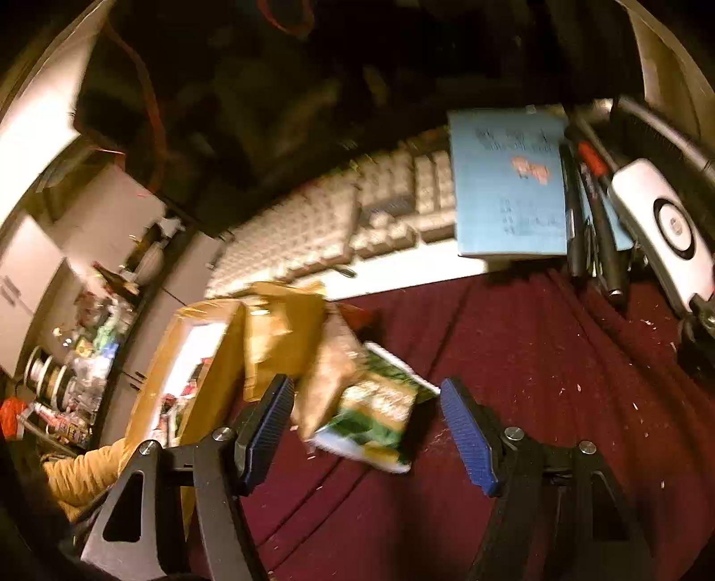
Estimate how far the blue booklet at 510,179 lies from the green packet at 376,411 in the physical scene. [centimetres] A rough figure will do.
About 18 centimetres.

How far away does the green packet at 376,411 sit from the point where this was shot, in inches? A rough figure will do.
About 5 inches.

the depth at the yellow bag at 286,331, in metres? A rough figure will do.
About 0.16 metres.

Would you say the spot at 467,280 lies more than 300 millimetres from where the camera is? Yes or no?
No.

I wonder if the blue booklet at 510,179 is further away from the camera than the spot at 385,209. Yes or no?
No.

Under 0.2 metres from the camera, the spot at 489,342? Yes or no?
Yes.

